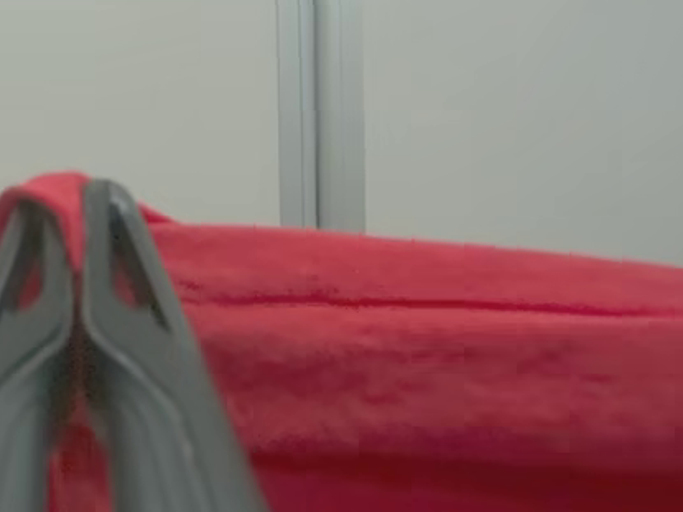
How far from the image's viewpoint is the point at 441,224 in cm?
72.0

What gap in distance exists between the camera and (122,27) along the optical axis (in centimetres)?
60.9

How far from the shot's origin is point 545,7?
757mm

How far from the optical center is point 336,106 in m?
0.686

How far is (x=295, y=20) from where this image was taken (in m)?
0.665

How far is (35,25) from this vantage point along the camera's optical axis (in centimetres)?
58.0

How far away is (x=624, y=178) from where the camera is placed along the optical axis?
78.5cm

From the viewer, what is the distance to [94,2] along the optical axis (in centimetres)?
59.9

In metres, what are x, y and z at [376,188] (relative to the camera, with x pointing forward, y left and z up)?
(0.700, -0.026, 0.056)

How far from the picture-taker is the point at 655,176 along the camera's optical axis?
79.6cm
